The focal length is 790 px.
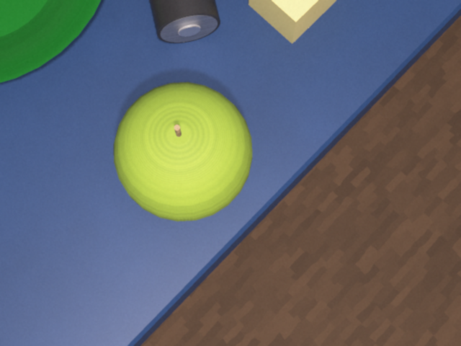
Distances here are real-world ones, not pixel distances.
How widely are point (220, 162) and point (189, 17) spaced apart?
8.4cm

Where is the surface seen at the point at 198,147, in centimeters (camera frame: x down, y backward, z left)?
(-1.1, -34.1, 1.4)

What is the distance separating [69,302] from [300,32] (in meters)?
0.181

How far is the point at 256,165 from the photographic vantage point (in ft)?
1.311

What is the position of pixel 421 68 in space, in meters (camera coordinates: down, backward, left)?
(-0.180, -1.361, -0.330)

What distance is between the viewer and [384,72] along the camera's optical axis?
41.0cm

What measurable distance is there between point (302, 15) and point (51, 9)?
0.132 m

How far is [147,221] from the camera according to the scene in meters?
0.394

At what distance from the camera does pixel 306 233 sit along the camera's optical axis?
1298mm

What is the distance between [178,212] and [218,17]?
0.347 ft

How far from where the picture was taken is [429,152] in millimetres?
1327

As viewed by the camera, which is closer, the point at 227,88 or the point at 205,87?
the point at 205,87

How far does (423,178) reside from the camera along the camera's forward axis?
1317 mm

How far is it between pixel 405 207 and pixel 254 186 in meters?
0.952

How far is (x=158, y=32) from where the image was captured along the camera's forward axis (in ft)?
1.296

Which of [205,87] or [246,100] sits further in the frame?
[246,100]

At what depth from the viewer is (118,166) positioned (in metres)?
0.357

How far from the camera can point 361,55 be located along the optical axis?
1.354 feet

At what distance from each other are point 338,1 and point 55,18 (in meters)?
0.149

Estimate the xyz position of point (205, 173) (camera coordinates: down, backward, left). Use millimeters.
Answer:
(0, -342, 11)

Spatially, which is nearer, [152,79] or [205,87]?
[205,87]
